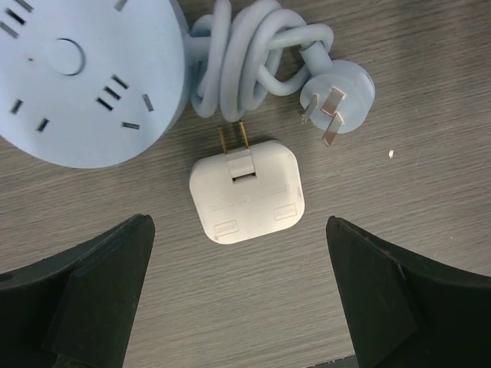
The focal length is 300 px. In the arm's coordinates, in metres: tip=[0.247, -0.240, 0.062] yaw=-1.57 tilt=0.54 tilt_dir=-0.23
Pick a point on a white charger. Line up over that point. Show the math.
White charger: at (246, 188)
Spot straight below the gripper: (232, 197)
Offset right in the picture ≈ 0.009 m
Offset up in the picture ≈ 0.006 m
Picture right, in the arm's axes = (cos(yaw), sin(yaw)) = (cos(-1.57), sin(-1.57)) = (0.001, -1.000)
Picture up, in the arm's axes = (-sin(yaw), cos(yaw)) = (1.000, 0.001)
Move = offset right · picture right + offset up · picture up = 0.009 · (0.001, -1.000) + 0.006 · (1.000, 0.001) = (0.006, -0.009) m
Target = tip + move = (0.247, -0.240) + (0.006, -0.009) = (0.253, -0.249) m
Distance to move = √(0.006² + (-0.009)²) = 0.011 m
Lined up to begin with (within 0.02 m)? 0.011 < 0.02, so yes
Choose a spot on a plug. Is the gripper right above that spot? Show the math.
Plug: at (338, 95)
Spot straight below the gripper: (232, 197)
Offset right in the picture ≈ 0.051 m
Offset up in the picture ≈ 0.060 m
Picture right, in the arm's axes = (cos(yaw), sin(yaw)) = (cos(-1.57), sin(-1.57)) = (0.001, -1.000)
Picture up, in the arm's axes = (-sin(yaw), cos(yaw)) = (1.000, 0.001)
Move = offset right · picture right + offset up · picture up = 0.051 · (0.001, -1.000) + 0.060 · (1.000, 0.001) = (0.060, -0.051) m
Target = tip + move = (0.247, -0.240) + (0.060, -0.051) = (0.307, -0.291) m
Distance to move = √(0.060² + (-0.051)²) = 0.079 m
Lined up (within 0.02 m)? 0.079 ≥ 0.02, so no
